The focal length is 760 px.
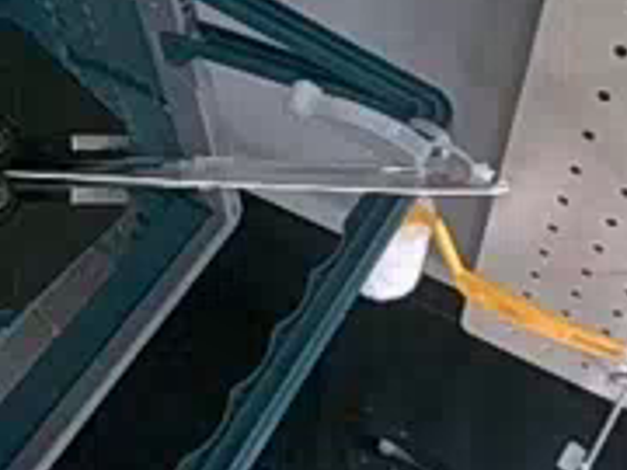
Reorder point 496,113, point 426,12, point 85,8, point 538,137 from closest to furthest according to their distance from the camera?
point 85,8, point 538,137, point 426,12, point 496,113

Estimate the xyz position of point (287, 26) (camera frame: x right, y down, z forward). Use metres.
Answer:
(-0.008, -0.071, 0.257)

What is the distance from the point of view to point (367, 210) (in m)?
0.22

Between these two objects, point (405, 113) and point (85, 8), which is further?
point (85, 8)

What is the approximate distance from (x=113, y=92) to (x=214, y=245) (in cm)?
9.2

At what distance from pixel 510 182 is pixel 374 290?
0.10 meters

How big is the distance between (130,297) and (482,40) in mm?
224

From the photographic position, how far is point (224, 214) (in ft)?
1.31

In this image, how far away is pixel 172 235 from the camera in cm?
40.2

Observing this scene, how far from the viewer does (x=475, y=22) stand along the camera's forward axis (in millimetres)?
391

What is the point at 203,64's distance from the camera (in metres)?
0.31

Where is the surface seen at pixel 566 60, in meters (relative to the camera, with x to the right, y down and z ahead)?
(0.116, -0.080, 0.331)

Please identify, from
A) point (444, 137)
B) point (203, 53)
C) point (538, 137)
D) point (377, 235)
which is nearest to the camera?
point (377, 235)

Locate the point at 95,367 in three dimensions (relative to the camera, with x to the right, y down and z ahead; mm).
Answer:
(-96, 59, 367)

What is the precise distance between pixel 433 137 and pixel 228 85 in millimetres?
379

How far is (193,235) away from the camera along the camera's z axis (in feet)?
1.32

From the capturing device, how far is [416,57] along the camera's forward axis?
0.44 metres

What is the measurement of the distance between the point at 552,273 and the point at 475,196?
7.9 centimetres

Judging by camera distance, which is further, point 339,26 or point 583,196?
point 339,26

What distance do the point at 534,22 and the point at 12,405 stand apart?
0.30m

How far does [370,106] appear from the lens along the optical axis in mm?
272

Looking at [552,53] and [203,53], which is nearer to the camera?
[203,53]

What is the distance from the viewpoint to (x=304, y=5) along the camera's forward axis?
465mm
